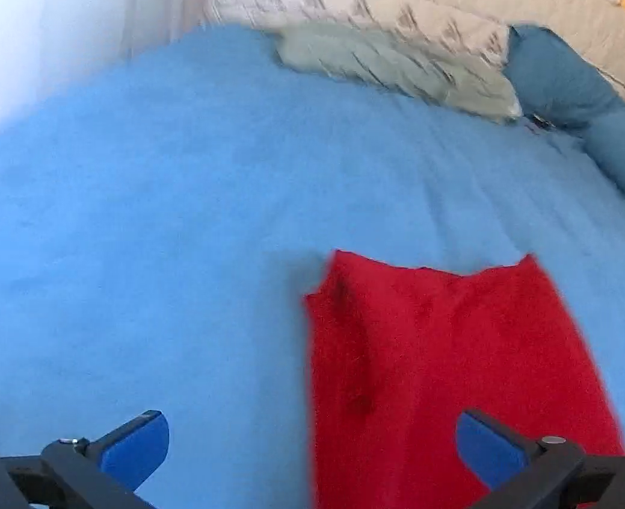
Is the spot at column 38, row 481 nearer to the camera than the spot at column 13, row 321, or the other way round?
the spot at column 38, row 481
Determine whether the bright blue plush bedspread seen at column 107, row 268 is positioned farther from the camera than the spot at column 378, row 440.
yep
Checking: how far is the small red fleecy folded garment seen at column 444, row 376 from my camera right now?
approx. 11 inches
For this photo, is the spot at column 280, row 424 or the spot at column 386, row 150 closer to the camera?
the spot at column 280, row 424
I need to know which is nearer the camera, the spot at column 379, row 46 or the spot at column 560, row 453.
the spot at column 560, row 453
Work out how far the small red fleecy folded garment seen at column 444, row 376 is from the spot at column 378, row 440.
approx. 3 inches
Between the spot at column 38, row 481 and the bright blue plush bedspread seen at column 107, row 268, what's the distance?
approx. 10 inches
